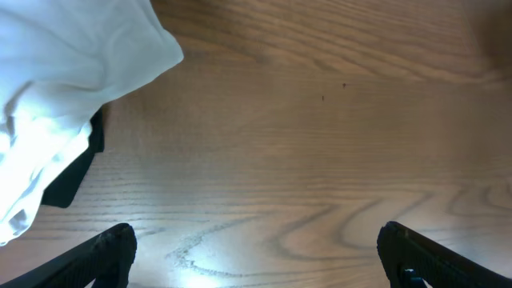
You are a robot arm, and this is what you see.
Does the white garment at (65, 80) lie left or right of the jaws?
Answer: left
Does the black garment at (74, 171) lie left or right of the jaws?
Answer: left
Would the black garment at (74, 171) remain out ahead of the end effector after it moves 270 millimeters forward? Yes or no?
Answer: no
